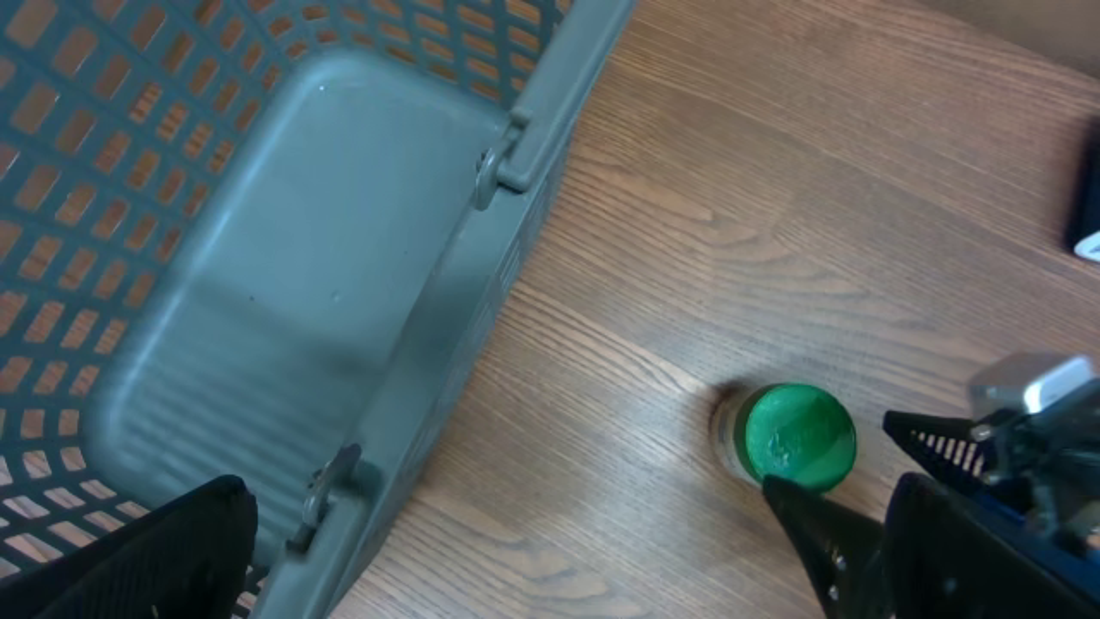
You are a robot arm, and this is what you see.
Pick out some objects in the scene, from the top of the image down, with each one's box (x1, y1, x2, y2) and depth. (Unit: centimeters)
gray plastic basket: [0, 0, 632, 619], 43.1 cm
green lid jar: [712, 383, 858, 492], 32.5 cm

